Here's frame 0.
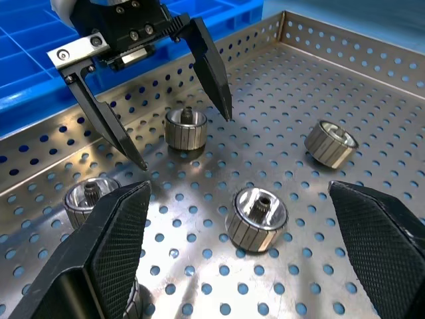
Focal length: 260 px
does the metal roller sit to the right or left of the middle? Right
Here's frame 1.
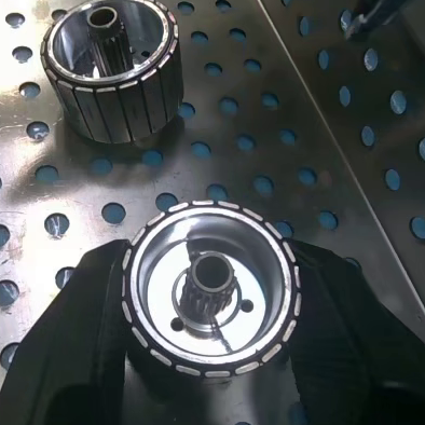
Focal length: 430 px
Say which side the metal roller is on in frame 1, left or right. Left
